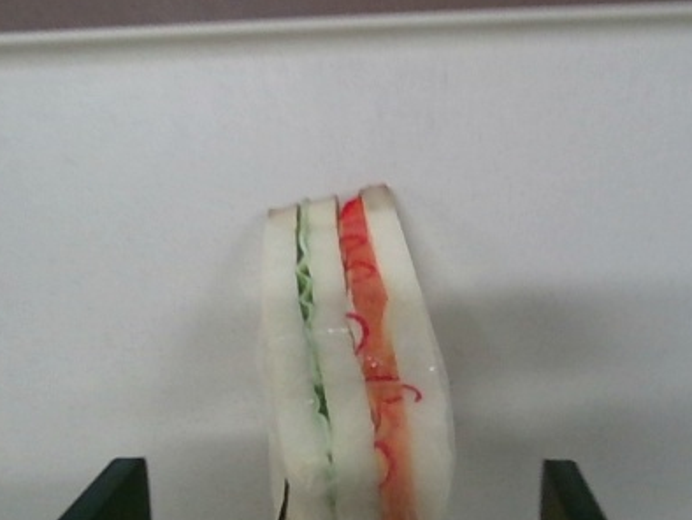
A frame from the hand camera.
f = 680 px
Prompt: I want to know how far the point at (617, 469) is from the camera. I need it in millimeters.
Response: 266 millimeters

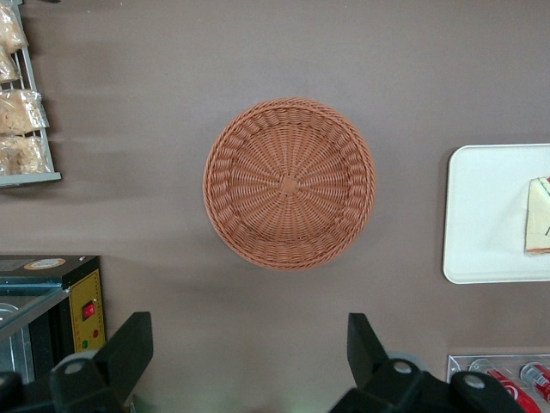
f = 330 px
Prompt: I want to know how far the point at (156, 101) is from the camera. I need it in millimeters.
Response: 594 millimeters

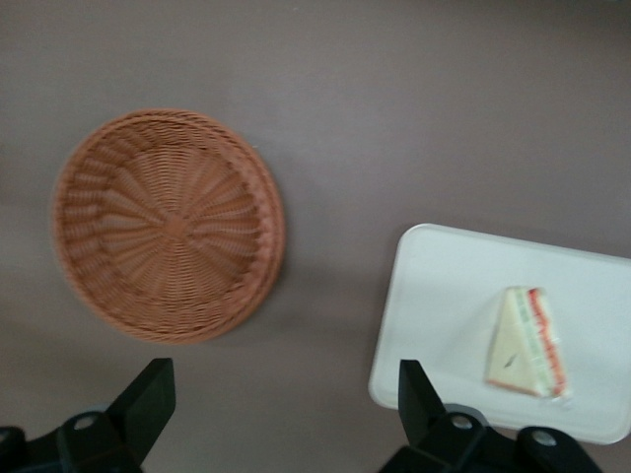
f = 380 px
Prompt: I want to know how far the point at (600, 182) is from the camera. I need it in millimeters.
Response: 508 millimeters

